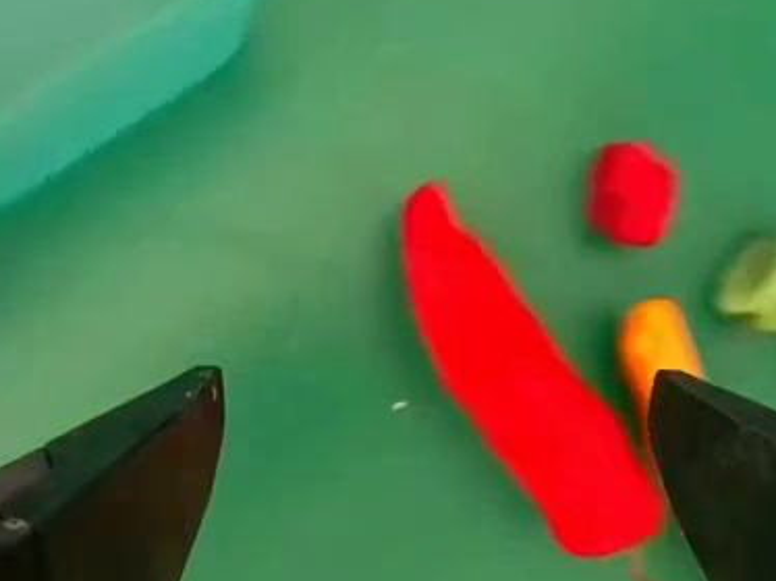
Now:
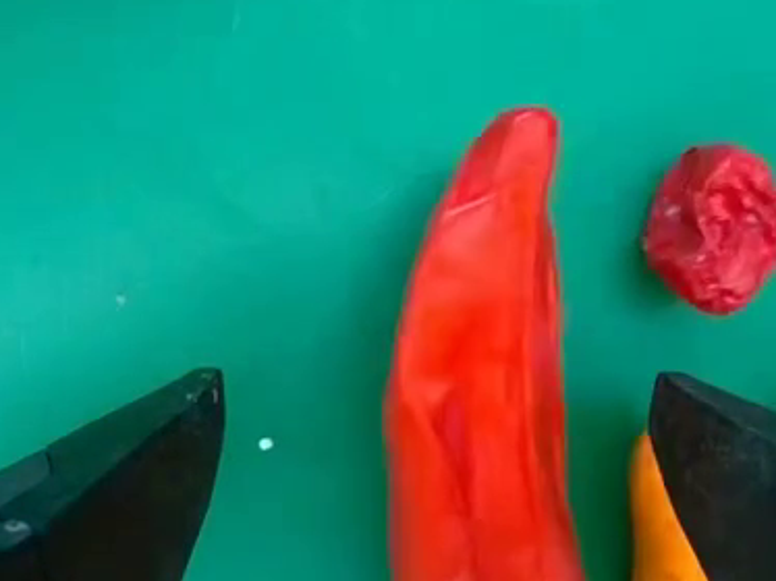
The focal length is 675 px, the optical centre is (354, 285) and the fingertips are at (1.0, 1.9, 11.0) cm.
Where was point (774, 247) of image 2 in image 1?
[674, 199]
